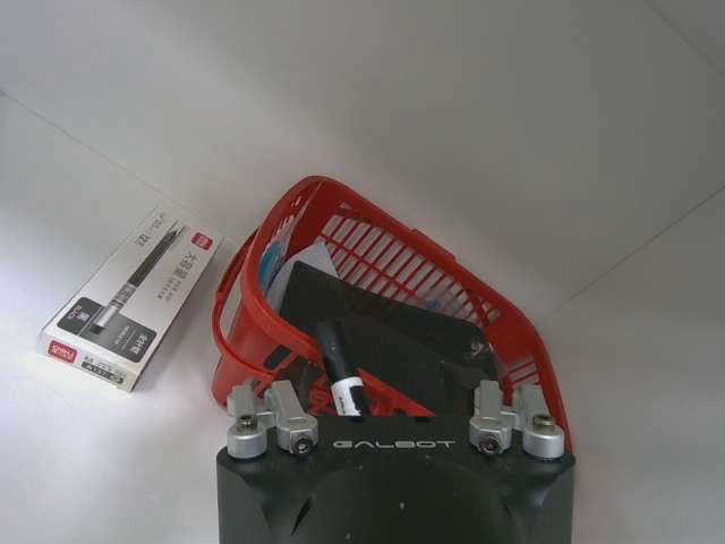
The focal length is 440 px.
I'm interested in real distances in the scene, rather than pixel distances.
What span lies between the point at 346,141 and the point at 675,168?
0.234m

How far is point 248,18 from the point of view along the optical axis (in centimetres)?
29.7

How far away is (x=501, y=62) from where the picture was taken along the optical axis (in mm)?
287

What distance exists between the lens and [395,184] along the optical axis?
0.347 meters

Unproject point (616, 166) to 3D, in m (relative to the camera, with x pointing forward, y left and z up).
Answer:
(0.313, -0.184, 0.078)

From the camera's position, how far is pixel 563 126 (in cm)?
30.3

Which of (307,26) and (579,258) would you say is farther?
(579,258)

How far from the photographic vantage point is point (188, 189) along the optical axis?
382mm

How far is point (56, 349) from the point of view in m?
0.250

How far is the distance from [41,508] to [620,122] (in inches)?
15.81

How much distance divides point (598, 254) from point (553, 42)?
168 mm

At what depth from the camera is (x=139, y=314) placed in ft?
0.924

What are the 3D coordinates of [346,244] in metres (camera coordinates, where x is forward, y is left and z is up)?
(0.377, 0.010, 0.027)

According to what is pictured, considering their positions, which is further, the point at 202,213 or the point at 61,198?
the point at 202,213

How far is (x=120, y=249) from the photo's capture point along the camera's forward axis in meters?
0.304

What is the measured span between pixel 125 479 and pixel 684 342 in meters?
0.341

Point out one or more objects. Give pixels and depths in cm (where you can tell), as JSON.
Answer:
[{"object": "black pen", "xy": [341, 375]}, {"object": "red basket", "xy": [374, 261], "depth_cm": 38.2}, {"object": "pen box", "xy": [119, 299], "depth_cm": 27.9}]

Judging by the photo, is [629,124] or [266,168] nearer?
[629,124]
